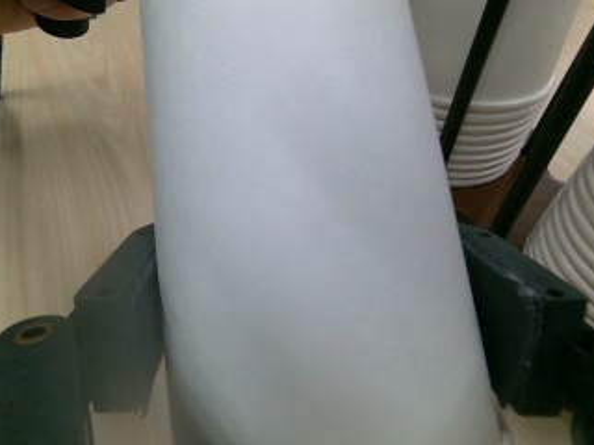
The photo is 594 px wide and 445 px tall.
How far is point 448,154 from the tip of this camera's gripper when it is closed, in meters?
0.094

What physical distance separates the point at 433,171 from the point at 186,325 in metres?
0.049

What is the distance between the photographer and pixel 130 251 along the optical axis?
7.7 centimetres

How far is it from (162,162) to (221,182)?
1.4 cm

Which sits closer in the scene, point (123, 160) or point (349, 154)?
point (349, 154)

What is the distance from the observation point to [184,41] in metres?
0.065

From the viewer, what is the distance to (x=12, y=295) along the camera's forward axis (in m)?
0.162

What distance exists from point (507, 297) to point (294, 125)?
0.152 feet

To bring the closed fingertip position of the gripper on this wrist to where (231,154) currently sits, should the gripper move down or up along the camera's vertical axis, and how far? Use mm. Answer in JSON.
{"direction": "up", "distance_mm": 17}

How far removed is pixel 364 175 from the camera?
6.4 centimetres

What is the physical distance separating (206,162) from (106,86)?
262 mm

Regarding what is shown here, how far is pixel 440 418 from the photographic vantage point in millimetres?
63

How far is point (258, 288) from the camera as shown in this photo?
0.199 feet

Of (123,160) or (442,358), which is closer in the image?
(442,358)

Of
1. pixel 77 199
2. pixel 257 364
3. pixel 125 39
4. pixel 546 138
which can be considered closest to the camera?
pixel 257 364

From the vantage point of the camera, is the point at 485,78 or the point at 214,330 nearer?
the point at 214,330

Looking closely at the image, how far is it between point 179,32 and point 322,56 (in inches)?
0.96

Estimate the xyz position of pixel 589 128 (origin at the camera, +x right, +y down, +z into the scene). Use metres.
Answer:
(0.170, -0.055, 0.244)

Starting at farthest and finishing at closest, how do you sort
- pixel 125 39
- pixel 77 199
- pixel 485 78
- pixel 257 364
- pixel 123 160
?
pixel 125 39
pixel 123 160
pixel 77 199
pixel 485 78
pixel 257 364

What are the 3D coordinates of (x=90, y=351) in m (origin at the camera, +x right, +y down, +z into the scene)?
(-0.033, 0.021, 0.063)

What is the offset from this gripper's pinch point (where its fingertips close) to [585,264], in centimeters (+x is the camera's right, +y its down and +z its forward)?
(8.6, 0.6, 1.6)

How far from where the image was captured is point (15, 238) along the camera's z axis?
7.20 inches

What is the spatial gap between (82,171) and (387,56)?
199mm

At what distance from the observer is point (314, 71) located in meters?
0.063

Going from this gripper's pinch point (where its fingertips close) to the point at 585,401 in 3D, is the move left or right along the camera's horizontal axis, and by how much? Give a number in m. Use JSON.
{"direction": "right", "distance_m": 0.042}

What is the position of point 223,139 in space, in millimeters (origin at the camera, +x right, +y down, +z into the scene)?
(-12, -13, 63)

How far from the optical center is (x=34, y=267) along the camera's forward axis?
172mm
